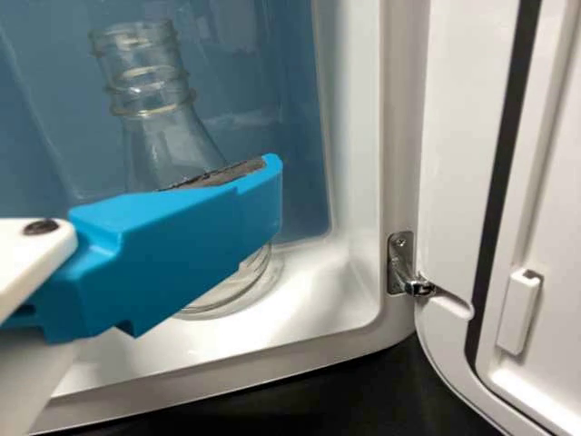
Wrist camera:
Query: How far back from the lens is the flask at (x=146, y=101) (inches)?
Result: 6.7in
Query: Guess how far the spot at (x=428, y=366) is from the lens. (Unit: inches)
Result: 7.8in
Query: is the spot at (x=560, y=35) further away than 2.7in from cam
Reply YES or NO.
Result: YES
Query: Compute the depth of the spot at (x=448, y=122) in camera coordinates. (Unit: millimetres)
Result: 131mm
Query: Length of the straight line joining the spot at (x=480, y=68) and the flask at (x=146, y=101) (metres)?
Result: 0.129m
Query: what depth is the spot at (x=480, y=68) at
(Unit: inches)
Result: 4.5in
